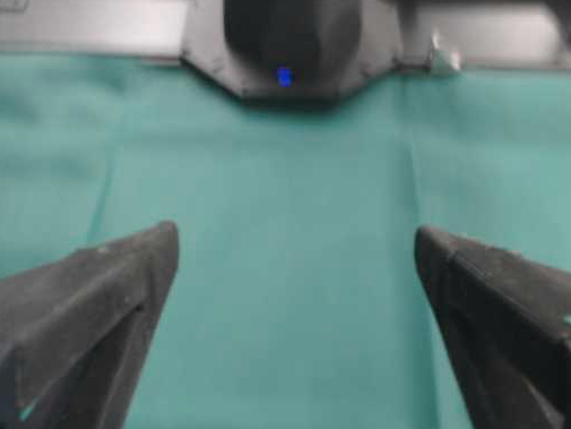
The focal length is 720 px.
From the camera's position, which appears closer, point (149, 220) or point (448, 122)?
point (149, 220)

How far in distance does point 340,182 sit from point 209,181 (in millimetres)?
100

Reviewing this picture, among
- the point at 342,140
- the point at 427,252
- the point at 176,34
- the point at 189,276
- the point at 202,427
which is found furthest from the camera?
the point at 176,34

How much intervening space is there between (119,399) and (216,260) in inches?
14.54

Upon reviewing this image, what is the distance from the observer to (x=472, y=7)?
726 millimetres

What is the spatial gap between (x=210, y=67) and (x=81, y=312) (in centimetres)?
52.4

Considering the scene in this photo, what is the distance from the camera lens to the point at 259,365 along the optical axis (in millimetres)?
446

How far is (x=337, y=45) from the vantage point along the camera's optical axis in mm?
611

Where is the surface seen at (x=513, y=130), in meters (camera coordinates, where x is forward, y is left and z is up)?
(0.596, -0.190, 0.070)

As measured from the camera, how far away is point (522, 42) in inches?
27.06

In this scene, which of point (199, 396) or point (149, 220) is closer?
point (199, 396)

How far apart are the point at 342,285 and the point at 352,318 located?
2.7 cm

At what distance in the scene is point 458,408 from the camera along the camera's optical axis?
0.430 metres

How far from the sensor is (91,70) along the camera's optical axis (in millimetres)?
625

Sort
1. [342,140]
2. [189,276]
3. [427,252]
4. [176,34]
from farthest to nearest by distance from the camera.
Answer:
[176,34] → [342,140] → [189,276] → [427,252]

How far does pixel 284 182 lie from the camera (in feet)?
1.804

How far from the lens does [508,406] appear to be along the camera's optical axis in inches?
5.04

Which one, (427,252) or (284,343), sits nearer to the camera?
(427,252)

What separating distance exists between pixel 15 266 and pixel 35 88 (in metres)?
0.187

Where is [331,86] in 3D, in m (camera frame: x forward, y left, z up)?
(0.599, -0.039, 0.107)

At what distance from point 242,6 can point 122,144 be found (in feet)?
0.495

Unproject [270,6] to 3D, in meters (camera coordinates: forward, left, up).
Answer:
(0.577, 0.012, 0.167)

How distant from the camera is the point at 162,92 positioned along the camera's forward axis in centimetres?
61.5
